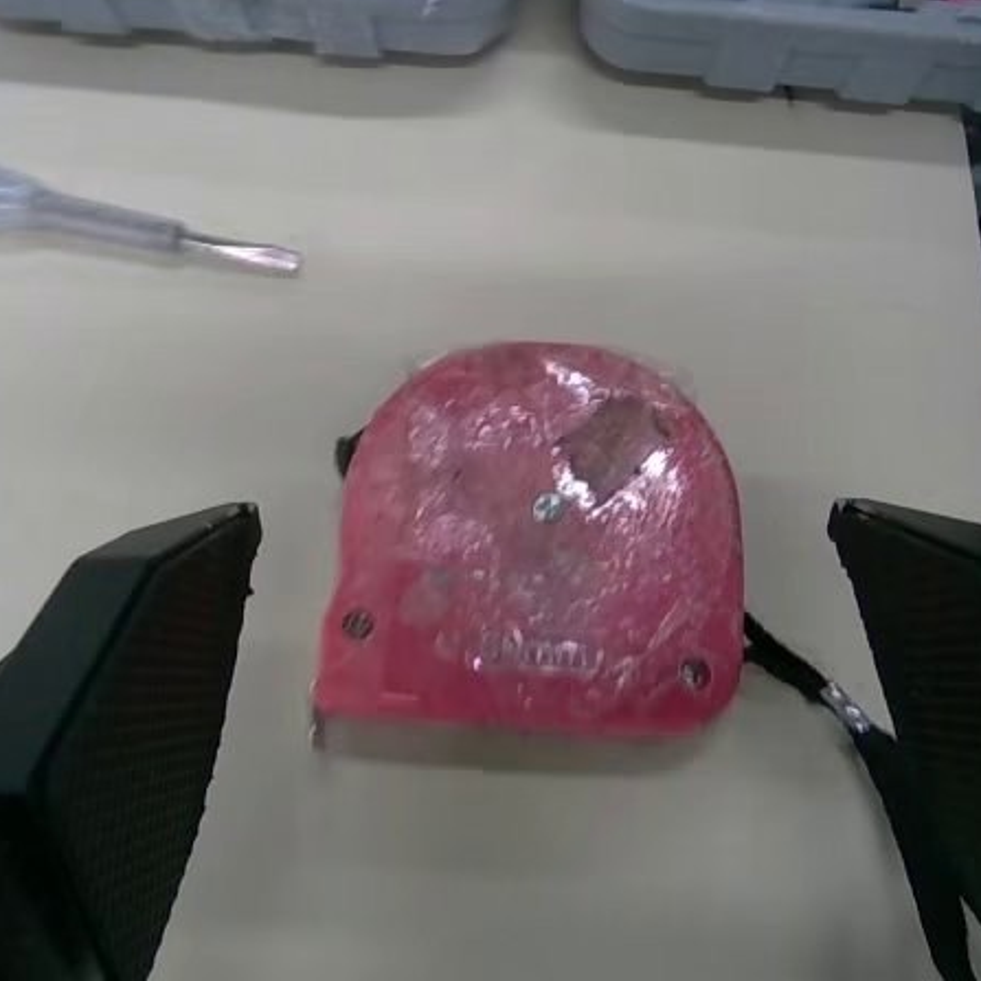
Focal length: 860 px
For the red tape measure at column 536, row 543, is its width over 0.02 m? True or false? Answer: true
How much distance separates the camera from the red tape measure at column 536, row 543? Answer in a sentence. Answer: Along the camera's viewing axis, the red tape measure at column 536, row 543 is 0.12 m out.
